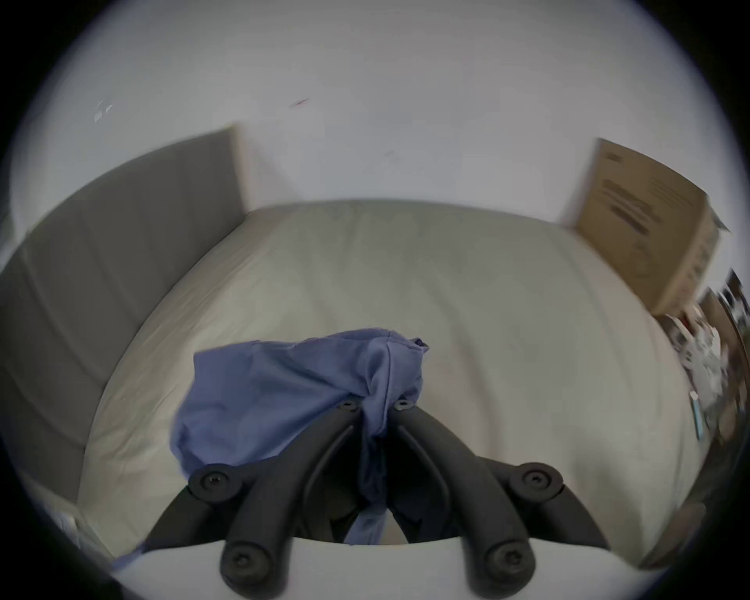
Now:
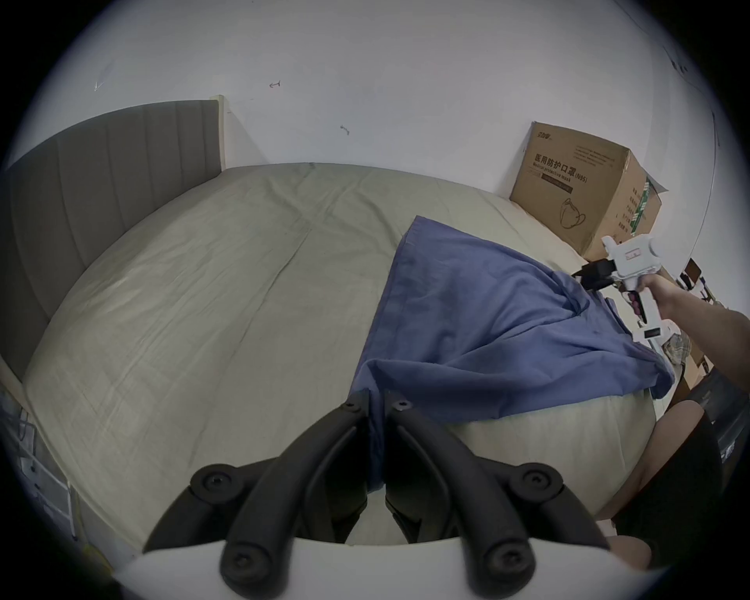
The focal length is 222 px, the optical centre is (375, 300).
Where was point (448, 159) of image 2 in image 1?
[509, 186]
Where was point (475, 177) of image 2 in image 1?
[538, 206]
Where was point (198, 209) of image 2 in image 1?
[221, 306]
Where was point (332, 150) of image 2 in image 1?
[374, 182]
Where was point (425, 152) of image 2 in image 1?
[483, 180]
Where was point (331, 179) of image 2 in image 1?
[381, 241]
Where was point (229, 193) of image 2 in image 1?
[256, 273]
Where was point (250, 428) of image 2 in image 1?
out of view
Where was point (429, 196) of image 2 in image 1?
[501, 262]
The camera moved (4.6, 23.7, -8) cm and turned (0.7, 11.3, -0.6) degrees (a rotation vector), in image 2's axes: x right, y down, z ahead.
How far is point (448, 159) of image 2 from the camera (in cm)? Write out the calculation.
Match in image 1: (509, 186)
Lens distortion: too large to triangulate
Depth by eye ≈ 90.8 cm
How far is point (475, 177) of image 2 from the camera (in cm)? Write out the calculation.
Match in image 1: (538, 206)
Lens distortion: too large to triangulate
Depth by eye ≈ 97.1 cm
